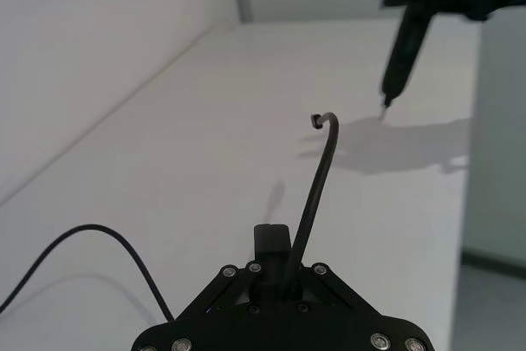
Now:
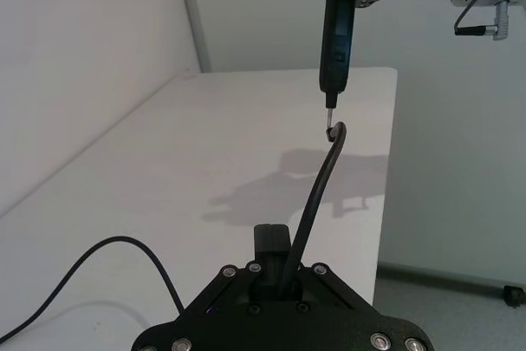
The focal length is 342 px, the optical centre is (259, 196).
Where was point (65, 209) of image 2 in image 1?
[92, 177]
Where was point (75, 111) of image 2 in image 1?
[104, 66]
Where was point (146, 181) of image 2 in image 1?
[180, 148]
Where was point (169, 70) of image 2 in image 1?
[206, 21]
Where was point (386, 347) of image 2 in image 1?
on the gripper
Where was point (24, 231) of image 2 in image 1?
[50, 201]
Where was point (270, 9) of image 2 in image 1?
out of view
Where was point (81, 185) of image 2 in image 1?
[110, 150]
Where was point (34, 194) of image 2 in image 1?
[61, 159]
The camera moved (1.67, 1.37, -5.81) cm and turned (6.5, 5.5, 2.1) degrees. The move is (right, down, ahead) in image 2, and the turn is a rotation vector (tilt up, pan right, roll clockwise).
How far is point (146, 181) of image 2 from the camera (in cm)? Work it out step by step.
Same point in image 1: (180, 148)
Lens distortion: small
With the camera's turn undone = (180, 148) rotated by (-6.5, -5.5, -2.1) degrees = (144, 190)
Parallax in y = 190 - 181 = 9 px, too small to triangulate
Depth ≈ 48.1 cm
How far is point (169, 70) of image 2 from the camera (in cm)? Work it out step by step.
Same point in image 1: (206, 21)
Lens distortion: small
With the camera's turn undone = (206, 21) rotated by (-6.5, -5.5, -2.1) degrees = (170, 67)
Parallax in y = 67 - 70 = -3 px, too small to triangulate
Depth ≈ 82.3 cm
